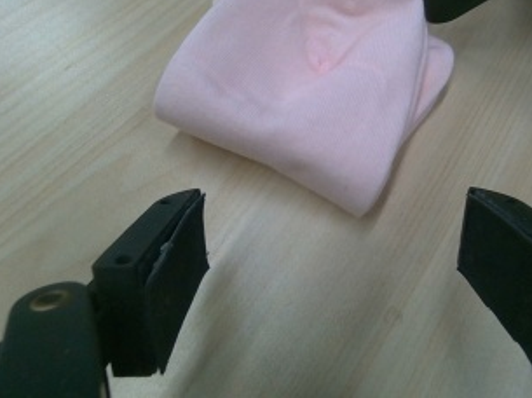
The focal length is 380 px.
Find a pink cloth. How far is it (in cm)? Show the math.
Location: (307, 72)
Endpoints: (209, 12), (422, 117)
Span in the image = sqrt((422 - 209)**2 + (117 - 12)**2) = 237 px
True span ~ 8.6 cm
Depth = focal length * true span / span in the image = 380 * 8.6 / 237 = 13.8 cm
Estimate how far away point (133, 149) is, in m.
0.143
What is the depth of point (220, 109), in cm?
12.3
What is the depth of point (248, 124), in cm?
12.2
